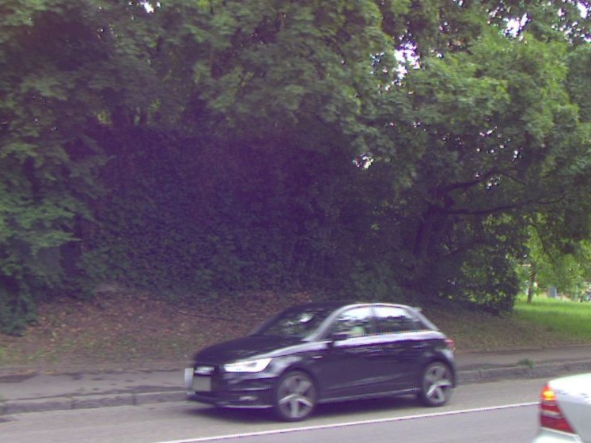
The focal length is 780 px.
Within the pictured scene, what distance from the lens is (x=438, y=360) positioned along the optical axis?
36.1 feet

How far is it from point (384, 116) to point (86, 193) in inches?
242

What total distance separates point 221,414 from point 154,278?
804 cm

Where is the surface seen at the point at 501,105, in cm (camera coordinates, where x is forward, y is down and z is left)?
(1843, -246, -451)

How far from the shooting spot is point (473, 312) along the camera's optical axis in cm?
2251

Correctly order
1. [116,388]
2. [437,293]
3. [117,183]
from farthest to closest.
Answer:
1. [437,293]
2. [117,183]
3. [116,388]

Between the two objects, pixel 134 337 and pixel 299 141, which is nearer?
pixel 134 337

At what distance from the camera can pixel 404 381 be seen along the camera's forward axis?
10472 mm

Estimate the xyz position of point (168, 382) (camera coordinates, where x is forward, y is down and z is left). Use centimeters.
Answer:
(1132, 230, 191)

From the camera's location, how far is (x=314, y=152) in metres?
18.8

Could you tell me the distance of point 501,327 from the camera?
21.7 m

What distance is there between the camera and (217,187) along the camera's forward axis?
58.7 ft

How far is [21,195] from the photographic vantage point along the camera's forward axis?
1353 cm

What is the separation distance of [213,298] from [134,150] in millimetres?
3519

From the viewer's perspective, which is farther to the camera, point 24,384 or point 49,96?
point 49,96

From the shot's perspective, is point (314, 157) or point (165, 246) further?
point (314, 157)

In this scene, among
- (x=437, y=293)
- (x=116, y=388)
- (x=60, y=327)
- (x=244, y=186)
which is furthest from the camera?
(x=437, y=293)

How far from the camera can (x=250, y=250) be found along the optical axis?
18.4 m

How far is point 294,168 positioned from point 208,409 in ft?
34.5

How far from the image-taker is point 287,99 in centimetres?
1171

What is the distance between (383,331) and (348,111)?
5131 mm

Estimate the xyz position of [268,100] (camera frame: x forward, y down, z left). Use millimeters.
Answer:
(12499, -1820, 460)

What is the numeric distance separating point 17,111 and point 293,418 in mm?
7028
